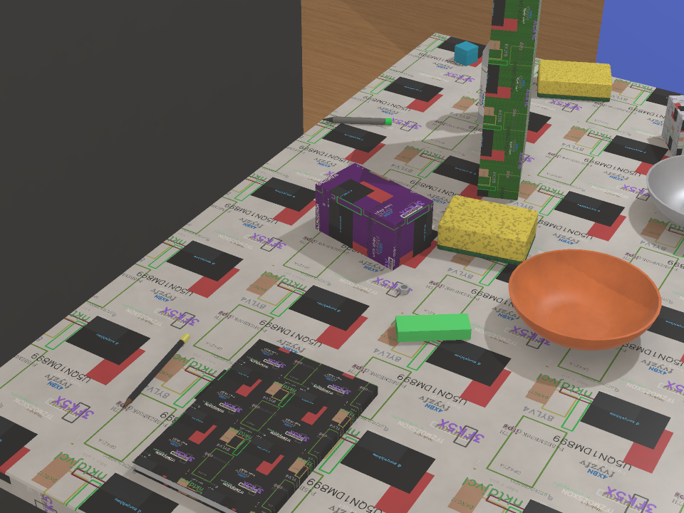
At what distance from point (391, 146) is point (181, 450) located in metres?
0.688

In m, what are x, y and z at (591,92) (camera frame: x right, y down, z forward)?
(0.395, -0.260, 1.821)

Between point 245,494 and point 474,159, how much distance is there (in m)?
0.728

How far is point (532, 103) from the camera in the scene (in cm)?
182.3

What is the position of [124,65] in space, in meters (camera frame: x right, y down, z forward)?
(-0.337, -0.296, 1.784)

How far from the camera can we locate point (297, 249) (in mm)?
1492

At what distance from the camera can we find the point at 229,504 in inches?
43.97

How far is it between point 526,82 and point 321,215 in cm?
31.6

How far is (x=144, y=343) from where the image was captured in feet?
4.378

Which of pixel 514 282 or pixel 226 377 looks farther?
pixel 514 282

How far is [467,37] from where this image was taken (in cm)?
379.4

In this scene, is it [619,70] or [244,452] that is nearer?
[244,452]

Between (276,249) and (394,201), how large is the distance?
166 mm

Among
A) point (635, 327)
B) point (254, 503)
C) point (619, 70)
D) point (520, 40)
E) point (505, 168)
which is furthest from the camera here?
point (619, 70)

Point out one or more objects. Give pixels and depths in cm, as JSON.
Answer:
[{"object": "block", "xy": [432, 327], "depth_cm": 133.7}, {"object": "bowl", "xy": [583, 298], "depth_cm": 139.9}]

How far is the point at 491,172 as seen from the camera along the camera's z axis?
5.156 ft

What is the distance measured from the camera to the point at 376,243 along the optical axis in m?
1.452

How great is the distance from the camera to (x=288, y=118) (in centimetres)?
227.0
